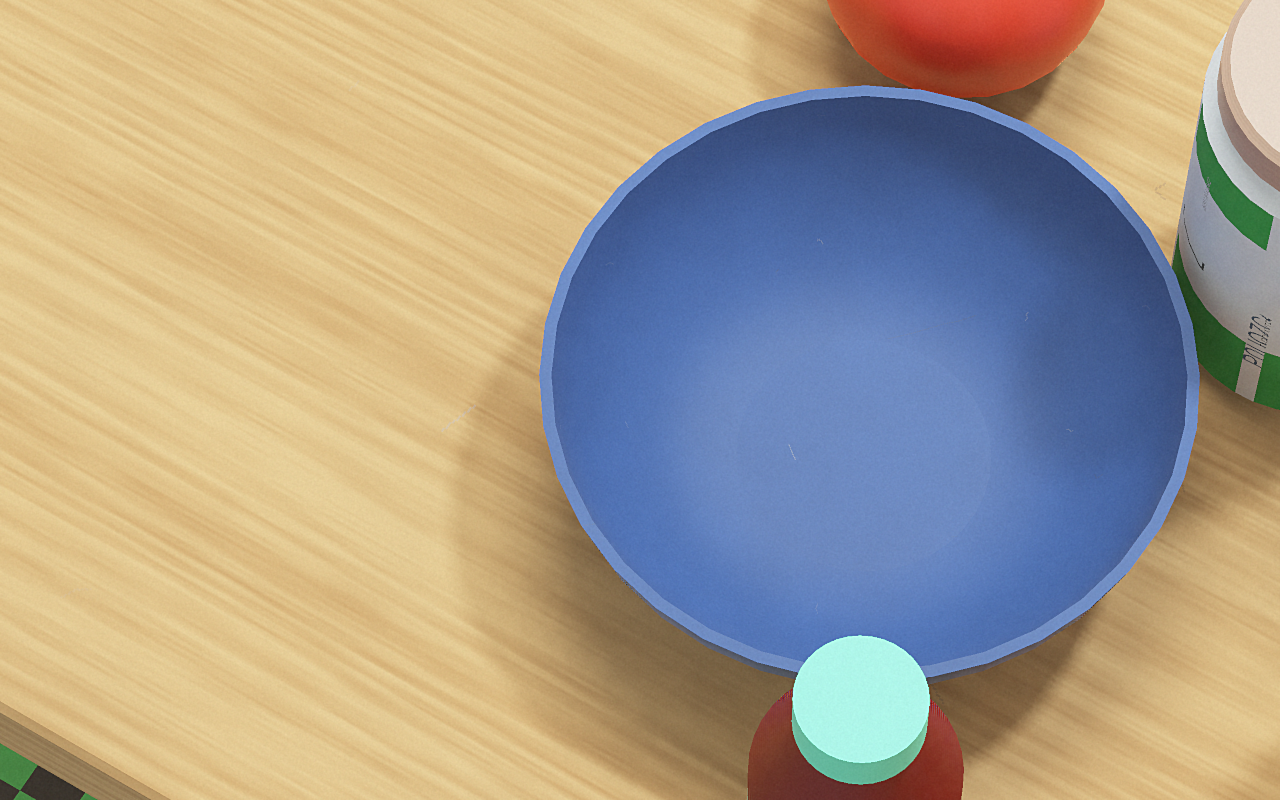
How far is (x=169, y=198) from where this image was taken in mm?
1328

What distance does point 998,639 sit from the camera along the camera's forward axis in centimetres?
124.5

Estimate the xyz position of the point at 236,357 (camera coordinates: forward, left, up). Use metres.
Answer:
(1.308, 0.104, 0.011)

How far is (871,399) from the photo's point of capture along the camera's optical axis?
51.05 inches

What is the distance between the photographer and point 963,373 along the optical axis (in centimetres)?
129.9

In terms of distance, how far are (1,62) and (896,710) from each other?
35.9cm

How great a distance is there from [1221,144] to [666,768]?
0.21m

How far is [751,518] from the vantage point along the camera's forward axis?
1283mm

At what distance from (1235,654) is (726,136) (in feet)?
0.60

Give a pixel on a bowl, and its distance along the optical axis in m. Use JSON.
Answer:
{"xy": [869, 381], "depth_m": 1.299}

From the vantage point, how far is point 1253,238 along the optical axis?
4.010ft

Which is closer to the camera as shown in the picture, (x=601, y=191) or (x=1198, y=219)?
(x=1198, y=219)

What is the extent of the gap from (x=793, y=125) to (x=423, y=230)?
4.13 inches

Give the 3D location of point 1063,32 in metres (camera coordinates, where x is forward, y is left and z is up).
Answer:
(1.297, -0.108, 0.094)

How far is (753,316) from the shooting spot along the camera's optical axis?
1.30 meters

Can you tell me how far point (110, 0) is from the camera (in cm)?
135.4
